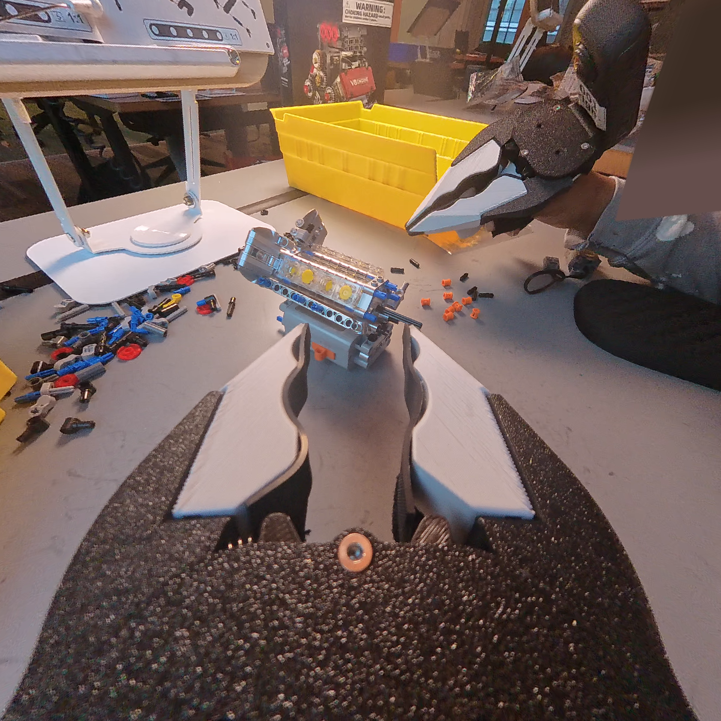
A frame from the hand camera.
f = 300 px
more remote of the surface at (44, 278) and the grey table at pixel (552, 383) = surface at (44, 278)
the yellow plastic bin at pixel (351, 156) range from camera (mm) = 404
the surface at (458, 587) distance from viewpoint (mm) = 48
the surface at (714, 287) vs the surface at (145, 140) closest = surface at (714, 287)
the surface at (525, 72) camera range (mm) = 1190
